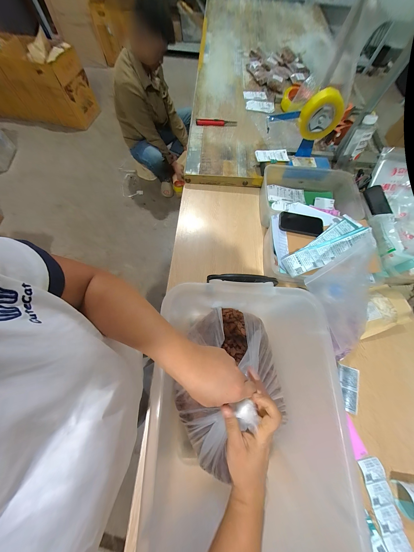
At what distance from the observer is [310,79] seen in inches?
30.19

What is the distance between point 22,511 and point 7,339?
114 mm

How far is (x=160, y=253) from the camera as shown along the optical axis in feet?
5.004

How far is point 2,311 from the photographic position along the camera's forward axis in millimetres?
149

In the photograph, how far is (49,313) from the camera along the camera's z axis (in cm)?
18.6

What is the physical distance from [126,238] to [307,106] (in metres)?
1.530

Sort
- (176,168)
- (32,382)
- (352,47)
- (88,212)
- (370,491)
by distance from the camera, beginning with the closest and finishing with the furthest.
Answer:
(32,382) → (370,491) → (352,47) → (176,168) → (88,212)

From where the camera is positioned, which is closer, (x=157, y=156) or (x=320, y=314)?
(x=320, y=314)

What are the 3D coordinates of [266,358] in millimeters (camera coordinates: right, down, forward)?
(140, 193, 409)

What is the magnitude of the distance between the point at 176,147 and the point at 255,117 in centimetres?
95.5

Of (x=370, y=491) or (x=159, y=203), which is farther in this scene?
(x=159, y=203)

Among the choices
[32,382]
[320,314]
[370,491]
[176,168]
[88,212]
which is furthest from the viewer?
[88,212]

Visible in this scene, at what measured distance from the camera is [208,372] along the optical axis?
0.233 meters

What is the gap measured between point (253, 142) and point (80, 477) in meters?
1.056

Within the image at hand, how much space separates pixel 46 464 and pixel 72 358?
2.93 inches

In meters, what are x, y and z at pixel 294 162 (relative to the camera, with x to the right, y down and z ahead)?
(0.354, -0.460, 0.705)

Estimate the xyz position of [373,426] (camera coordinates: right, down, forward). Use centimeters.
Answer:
(48.5, 43.8, 50.7)

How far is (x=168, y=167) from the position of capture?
129.2cm

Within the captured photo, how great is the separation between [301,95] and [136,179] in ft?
4.580

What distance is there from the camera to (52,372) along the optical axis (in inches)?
5.99

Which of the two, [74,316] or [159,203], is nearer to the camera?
[74,316]

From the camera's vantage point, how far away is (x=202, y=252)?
0.681 metres

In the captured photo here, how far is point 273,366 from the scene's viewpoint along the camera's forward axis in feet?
1.403
